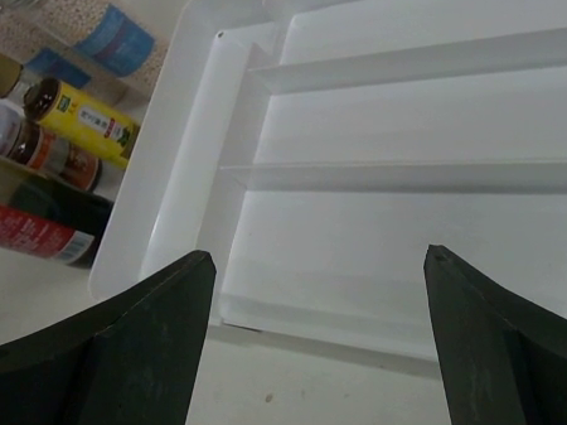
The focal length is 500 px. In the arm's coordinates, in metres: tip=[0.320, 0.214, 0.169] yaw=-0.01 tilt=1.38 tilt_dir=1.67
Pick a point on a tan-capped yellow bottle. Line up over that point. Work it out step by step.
Tan-capped yellow bottle: pixel (81, 120)
Going straight down, the gripper lands at: (457, 341)
Error right in the picture ~ -0.246 m
Error up in the picture ~ 0.176 m
Picture right, in the arm's axes = (cos(yaw), sin(yaw)) = (cos(-0.01), sin(-0.01)) = (1.000, -0.010)
Picture up, in the arm's axes = (-sin(yaw), cos(yaw)) = (0.010, 1.000)
Move = error right * picture right + error up * picture up = -0.246 * (1.000, -0.010) + 0.176 * (0.010, 1.000) = (-0.244, 0.178) m
Goal = tip + move = (0.320, 0.214) + (-0.244, 0.178) = (0.076, 0.392) m
Distance to move = sqrt((-0.244)**2 + 0.178**2) = 0.302 m
Lined up to begin with (within 0.02 m)? 0.302 >= 0.02, so no
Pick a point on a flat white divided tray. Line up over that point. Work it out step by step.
Flat white divided tray: pixel (459, 52)
Going straight down, the gripper lands at: (457, 341)
Error right in the picture ~ 0.030 m
Error up in the picture ~ 0.165 m
Picture right, in the arm's axes = (cos(yaw), sin(yaw)) = (cos(-0.01), sin(-0.01)) = (1.000, -0.010)
Picture up, in the arm's axes = (-sin(yaw), cos(yaw)) = (0.010, 1.000)
Move = error right * picture right + error up * picture up = 0.030 * (1.000, -0.010) + 0.165 * (0.010, 1.000) = (0.032, 0.165) m
Goal = tip + move = (0.320, 0.214) + (0.032, 0.165) = (0.352, 0.379) m
Distance to move = sqrt(0.032**2 + 0.165**2) = 0.168 m
Lined up to begin with (within 0.02 m)? 0.168 >= 0.02, so no
